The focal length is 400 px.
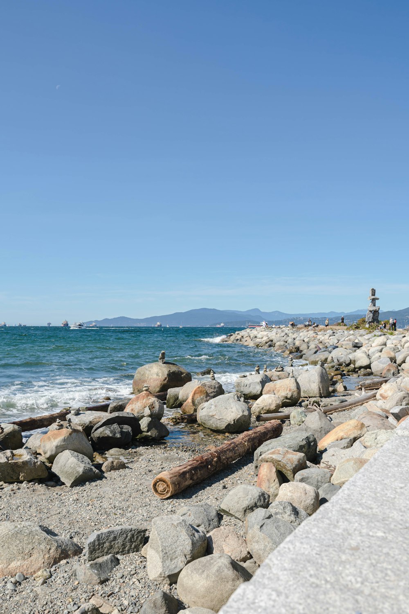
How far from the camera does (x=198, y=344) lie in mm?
47625

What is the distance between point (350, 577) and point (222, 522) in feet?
12.5

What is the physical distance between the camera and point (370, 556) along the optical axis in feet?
5.69

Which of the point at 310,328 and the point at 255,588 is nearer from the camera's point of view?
the point at 255,588

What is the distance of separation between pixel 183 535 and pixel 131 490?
2677mm

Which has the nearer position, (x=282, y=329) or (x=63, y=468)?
(x=63, y=468)

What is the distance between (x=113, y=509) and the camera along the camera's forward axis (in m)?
5.63

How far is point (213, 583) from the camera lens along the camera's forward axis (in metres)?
3.42

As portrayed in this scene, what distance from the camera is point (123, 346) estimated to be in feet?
130

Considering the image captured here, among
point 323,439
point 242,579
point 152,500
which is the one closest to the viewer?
point 242,579

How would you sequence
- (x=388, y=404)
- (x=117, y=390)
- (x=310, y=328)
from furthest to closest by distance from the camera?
(x=310, y=328) > (x=117, y=390) > (x=388, y=404)

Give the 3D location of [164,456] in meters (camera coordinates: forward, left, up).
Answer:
(8.36, 0.84, -3.13)

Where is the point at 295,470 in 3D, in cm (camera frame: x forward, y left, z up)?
(590, -135, -241)

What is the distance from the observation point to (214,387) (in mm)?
12297

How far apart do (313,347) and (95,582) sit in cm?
3043

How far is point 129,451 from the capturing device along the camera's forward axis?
880 cm

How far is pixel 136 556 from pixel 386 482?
10.1ft

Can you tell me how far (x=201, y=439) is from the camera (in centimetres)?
968

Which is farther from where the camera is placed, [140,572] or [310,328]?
[310,328]

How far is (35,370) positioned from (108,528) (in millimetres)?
17749

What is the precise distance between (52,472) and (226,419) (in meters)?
4.27

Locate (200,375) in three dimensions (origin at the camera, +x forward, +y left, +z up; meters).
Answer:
(19.38, 0.19, -3.35)

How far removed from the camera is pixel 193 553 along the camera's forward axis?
3.87m
